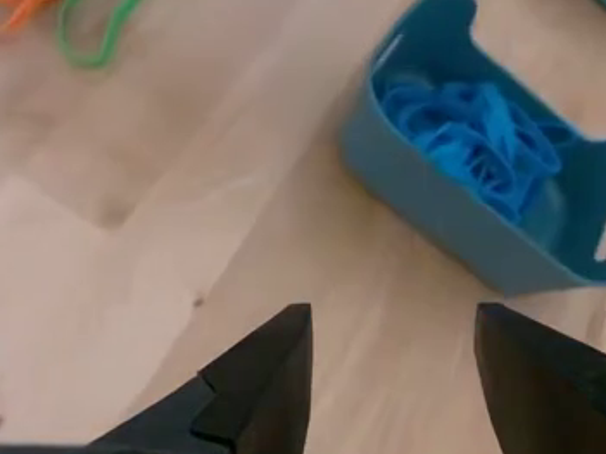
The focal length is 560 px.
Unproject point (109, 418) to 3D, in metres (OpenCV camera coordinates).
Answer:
(-0.074, 0.074, 0.219)

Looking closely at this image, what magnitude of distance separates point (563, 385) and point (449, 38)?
0.260 m

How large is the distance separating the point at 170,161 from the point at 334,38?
4.82 inches

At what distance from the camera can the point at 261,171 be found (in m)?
0.275

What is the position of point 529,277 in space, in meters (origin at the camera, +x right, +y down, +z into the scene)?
(0.108, 0.024, 0.258)

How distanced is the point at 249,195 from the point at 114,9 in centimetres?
11.3

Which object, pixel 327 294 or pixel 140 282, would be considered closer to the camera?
pixel 140 282

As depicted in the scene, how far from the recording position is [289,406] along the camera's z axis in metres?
0.082

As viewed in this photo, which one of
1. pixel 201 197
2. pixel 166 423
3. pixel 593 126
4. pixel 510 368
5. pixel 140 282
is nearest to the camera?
pixel 166 423

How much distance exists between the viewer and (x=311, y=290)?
10.30 inches

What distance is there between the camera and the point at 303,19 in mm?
315

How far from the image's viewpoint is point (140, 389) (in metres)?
0.225

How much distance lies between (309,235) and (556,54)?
0.235m

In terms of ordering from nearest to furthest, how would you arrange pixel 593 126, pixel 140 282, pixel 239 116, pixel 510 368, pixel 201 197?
pixel 510 368 → pixel 140 282 → pixel 201 197 → pixel 239 116 → pixel 593 126

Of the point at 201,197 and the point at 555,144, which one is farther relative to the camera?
the point at 555,144

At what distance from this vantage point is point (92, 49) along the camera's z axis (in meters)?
0.270

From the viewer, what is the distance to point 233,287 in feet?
0.824

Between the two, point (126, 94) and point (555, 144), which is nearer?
point (126, 94)

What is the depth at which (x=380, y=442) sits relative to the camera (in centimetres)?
24.6

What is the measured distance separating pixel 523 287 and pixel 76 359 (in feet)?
0.668

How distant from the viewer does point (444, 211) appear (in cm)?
25.5

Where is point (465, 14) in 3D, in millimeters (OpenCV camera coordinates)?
(84, -109, 284)

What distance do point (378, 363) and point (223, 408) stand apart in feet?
0.665
